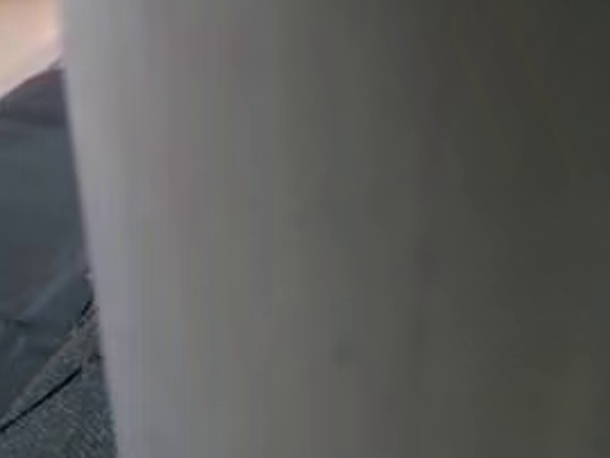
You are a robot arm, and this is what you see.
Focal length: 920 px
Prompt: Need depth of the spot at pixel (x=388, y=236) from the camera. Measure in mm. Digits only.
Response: 46

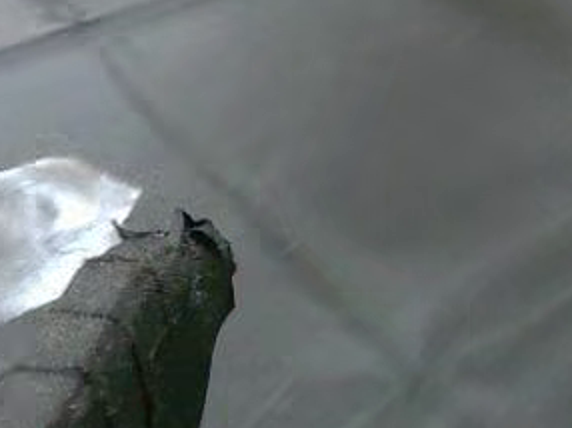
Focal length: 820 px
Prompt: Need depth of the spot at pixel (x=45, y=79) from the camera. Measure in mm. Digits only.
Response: 274

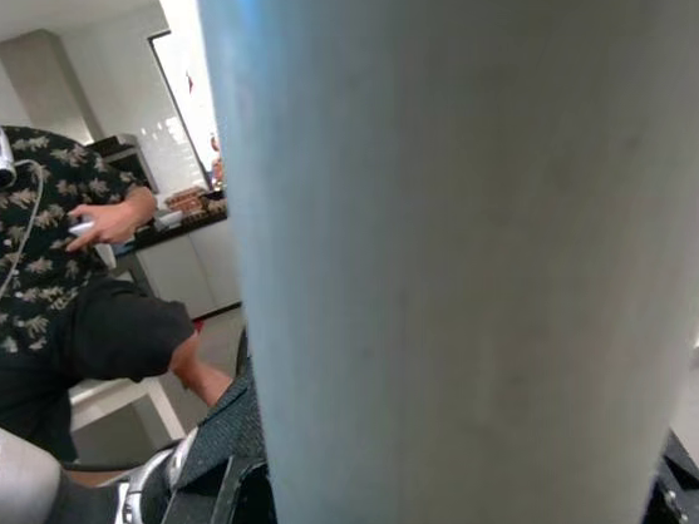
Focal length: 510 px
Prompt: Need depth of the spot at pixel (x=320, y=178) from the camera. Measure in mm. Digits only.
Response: 44

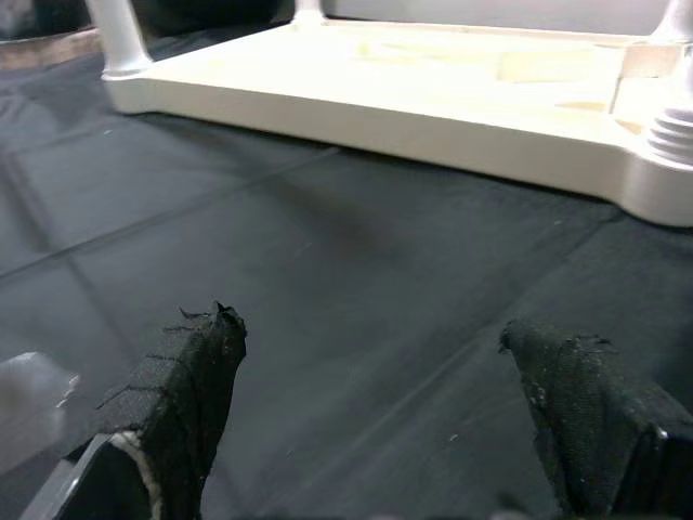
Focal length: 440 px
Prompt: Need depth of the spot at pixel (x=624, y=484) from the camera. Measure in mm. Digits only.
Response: 67

